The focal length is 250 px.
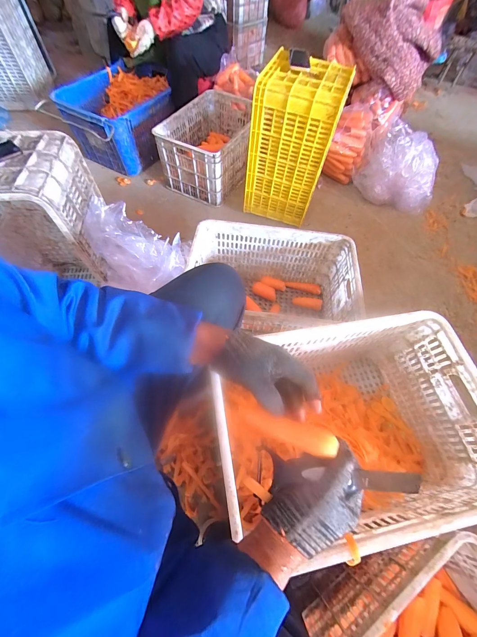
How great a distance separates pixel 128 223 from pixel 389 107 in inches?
62.23

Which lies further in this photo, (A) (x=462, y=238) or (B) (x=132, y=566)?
(A) (x=462, y=238)

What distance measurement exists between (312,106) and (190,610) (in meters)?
1.181

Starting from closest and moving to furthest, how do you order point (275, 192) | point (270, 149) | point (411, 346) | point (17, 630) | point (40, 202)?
point (17, 630) < point (40, 202) < point (411, 346) < point (270, 149) < point (275, 192)

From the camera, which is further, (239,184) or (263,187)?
(239,184)

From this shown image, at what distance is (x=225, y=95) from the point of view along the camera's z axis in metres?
1.350

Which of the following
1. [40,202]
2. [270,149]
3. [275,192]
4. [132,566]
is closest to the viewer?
[132,566]

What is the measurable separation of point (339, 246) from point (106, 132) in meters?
1.197

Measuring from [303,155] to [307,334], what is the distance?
29.92 inches

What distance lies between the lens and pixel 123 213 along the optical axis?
71.7cm

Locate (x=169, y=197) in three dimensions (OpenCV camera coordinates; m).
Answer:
(-0.362, -0.631, 1.330)

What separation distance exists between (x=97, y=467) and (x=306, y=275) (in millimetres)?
957

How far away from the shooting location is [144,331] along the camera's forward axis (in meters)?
0.334

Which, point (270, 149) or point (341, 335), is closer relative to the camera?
point (341, 335)

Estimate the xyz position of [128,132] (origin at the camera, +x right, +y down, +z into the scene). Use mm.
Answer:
(-539, -908, 1237)

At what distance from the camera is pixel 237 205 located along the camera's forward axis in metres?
1.398

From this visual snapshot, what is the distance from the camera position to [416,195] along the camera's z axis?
49.21 inches

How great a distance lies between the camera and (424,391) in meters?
0.729

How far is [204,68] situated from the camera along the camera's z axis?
4.536ft

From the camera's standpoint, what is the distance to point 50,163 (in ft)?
2.057

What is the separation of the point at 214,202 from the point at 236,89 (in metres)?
0.694

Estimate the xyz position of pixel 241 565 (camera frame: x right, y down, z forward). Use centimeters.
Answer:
(0.4, 26.0, 26.8)

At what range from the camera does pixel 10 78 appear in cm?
148.8
